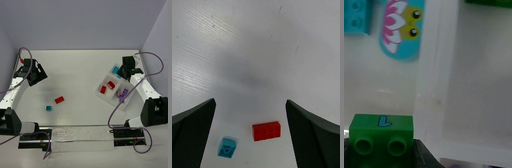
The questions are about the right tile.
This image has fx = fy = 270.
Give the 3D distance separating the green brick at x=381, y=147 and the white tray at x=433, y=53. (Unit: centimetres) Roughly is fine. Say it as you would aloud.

eight centimetres

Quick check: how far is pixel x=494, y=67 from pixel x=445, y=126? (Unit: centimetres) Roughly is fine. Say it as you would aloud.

seven centimetres

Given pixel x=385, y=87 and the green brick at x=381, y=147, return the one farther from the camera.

pixel x=385, y=87

